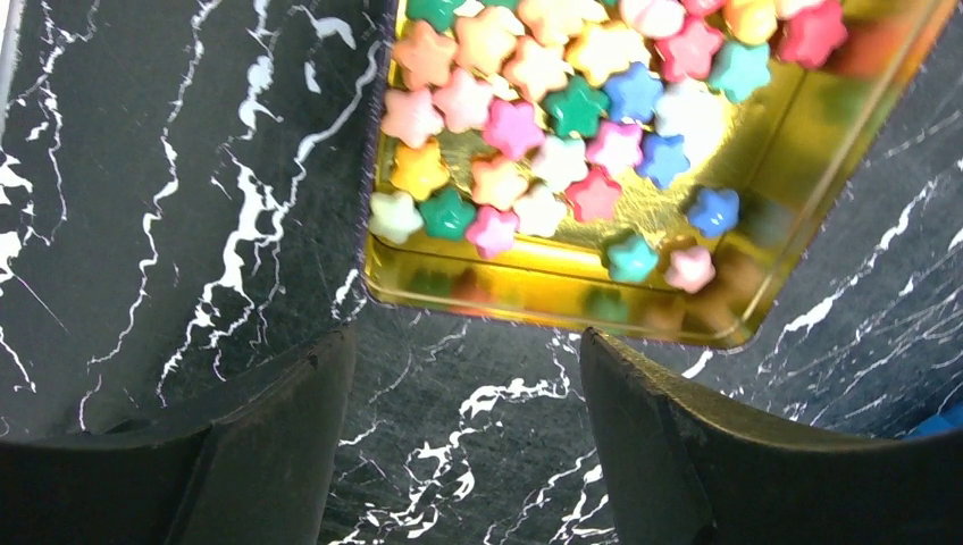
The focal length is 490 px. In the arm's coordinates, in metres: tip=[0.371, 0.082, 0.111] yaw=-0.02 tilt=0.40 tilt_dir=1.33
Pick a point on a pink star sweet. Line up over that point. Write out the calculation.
Pink star sweet: pixel (512, 133)
Where the gripper would land: (451, 239)
Error right in the image ≈ 0.024 m
Error up in the image ≈ 0.045 m
Image right, in the arm's axes = (cos(yaw), sin(yaw)) = (cos(-0.02), sin(-0.02)) = (1.000, -0.020)
Image up, in the arm's axes = (-sin(yaw), cos(yaw)) = (0.020, 1.000)
Move = error right × image right + error up × image up = 0.024 × (1.000, -0.020) + 0.045 × (0.020, 1.000) = (0.025, 0.045) m
Goal = tip + move = (0.371, 0.082) + (0.025, 0.045) = (0.396, 0.127) m
Length of the move = √(0.025² + 0.045²) = 0.051 m
Lined up before the move (within 0.02 m)? 0.051 ≥ 0.02, so no
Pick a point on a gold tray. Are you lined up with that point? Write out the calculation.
Gold tray: pixel (790, 141)
Where the gripper would land: (451, 239)
Error right in the image ≈ 0.143 m
Error up in the image ≈ 0.040 m
Image right, in the arm's axes = (cos(yaw), sin(yaw)) = (cos(-0.02), sin(-0.02)) = (1.000, -0.020)
Image up, in the arm's axes = (-sin(yaw), cos(yaw)) = (0.020, 1.000)
Move = error right × image right + error up × image up = 0.143 × (1.000, -0.020) + 0.040 × (0.020, 1.000) = (0.144, 0.037) m
Goal = tip + move = (0.371, 0.082) + (0.144, 0.037) = (0.515, 0.119) m
Length of the move = √(0.144² + 0.037²) = 0.149 m
Lined up (within 0.02 m)? 0.149 ≥ 0.02, so no
